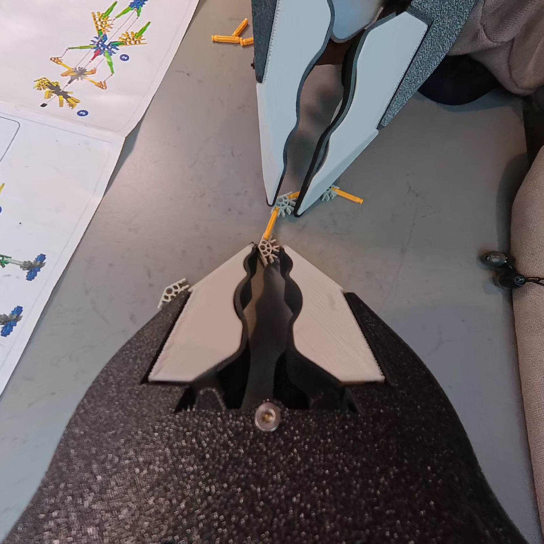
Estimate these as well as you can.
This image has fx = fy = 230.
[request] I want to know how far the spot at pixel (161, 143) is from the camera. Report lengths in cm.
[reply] In camera coordinates, the spot at pixel (161, 143) has a depth of 16.5 cm.
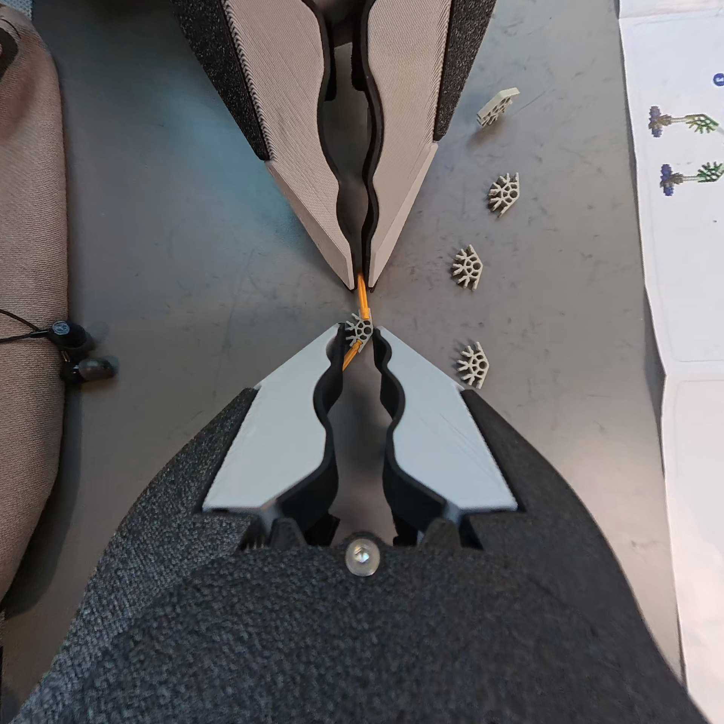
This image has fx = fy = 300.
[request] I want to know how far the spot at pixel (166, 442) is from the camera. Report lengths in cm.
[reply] In camera coordinates, the spot at pixel (166, 442) has a depth of 15.7 cm.
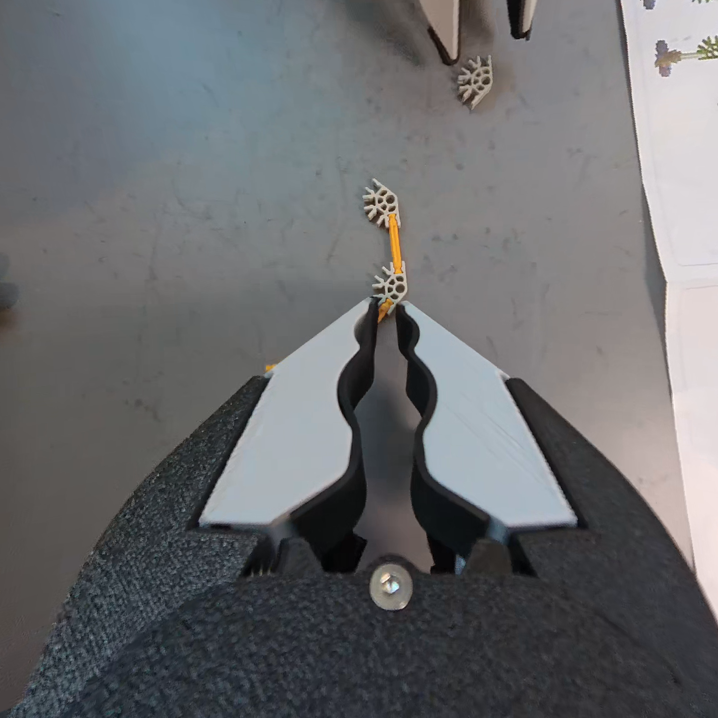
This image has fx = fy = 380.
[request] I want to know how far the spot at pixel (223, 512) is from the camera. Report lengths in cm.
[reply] In camera coordinates, the spot at pixel (223, 512) has a depth of 6.9 cm.
